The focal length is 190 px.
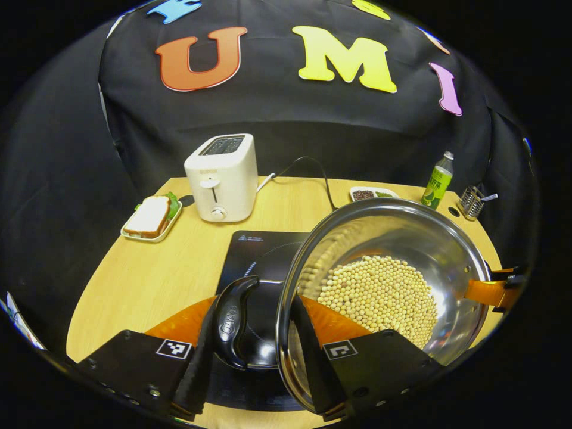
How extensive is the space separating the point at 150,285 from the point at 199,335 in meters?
0.265

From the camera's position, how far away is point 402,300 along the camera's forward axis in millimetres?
175

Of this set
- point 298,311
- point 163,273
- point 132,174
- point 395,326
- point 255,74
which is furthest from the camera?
point 132,174

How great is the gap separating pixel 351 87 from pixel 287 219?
1.612 feet

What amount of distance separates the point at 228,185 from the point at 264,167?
294 mm

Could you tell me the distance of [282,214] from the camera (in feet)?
1.391

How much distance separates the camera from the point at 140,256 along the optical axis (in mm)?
295

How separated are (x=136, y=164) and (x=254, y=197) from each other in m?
0.518

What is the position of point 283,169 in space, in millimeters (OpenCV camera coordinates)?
(-7, -167, 609)

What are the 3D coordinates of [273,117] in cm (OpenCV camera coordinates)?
(-3.0, -32.4, 49.6)

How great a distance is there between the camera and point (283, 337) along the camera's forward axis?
0.319 feet

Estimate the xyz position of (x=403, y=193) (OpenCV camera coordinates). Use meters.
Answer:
(0.370, -0.073, 0.512)

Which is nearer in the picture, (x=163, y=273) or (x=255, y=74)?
(x=163, y=273)

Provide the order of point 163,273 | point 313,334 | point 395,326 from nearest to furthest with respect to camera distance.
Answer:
point 313,334
point 395,326
point 163,273

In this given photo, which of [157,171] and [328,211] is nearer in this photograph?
[328,211]

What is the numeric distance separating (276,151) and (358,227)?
1.487 feet

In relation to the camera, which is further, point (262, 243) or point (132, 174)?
point (132, 174)

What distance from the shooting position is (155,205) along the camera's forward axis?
36.1 centimetres

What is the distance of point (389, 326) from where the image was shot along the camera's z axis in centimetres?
15.1

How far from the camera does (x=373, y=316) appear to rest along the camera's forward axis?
0.163 meters

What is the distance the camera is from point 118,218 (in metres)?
0.518

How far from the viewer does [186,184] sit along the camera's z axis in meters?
0.521

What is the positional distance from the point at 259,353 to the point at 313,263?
0.133m
